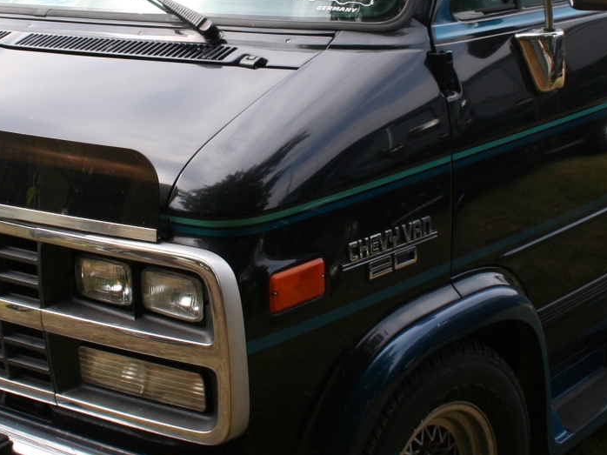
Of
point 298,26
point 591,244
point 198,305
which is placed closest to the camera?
point 198,305

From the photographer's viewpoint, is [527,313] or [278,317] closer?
[278,317]

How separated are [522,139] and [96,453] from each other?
1.49m

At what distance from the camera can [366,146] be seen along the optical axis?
2.69 metres

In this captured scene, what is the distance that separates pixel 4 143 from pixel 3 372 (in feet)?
1.96

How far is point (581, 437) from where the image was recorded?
143 inches

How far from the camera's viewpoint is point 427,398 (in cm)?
294

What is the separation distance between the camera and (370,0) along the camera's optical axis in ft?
9.74

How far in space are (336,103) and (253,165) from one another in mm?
315

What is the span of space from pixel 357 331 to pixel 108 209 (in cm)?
70

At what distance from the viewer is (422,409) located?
2.93m

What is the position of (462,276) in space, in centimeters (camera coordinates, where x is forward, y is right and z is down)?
(309, 44, 13)

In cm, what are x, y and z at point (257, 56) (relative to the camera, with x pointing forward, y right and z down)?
(283, -12, -44)

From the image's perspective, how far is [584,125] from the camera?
11.5 feet

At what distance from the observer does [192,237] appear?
2.45 m

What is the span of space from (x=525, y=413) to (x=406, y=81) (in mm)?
1149

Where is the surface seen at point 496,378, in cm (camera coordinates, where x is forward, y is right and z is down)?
(320, 55, 42)

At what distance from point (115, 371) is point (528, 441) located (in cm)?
141

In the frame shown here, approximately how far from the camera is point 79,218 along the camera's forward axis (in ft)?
8.30

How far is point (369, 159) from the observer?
270 cm

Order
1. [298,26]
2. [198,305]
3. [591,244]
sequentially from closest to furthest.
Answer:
[198,305], [298,26], [591,244]

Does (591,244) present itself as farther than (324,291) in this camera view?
Yes

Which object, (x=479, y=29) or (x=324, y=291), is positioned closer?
(x=324, y=291)
